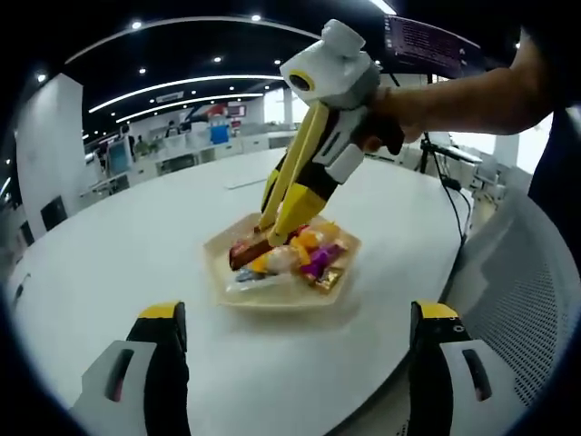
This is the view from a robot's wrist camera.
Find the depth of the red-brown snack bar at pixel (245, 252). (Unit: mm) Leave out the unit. 172
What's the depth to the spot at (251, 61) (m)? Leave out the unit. 3.534
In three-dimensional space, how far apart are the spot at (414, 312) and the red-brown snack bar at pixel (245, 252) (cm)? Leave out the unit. 14.6
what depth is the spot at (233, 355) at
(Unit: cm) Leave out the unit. 14.5
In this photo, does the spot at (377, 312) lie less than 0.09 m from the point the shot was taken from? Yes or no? no
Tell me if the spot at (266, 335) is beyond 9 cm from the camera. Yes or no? yes
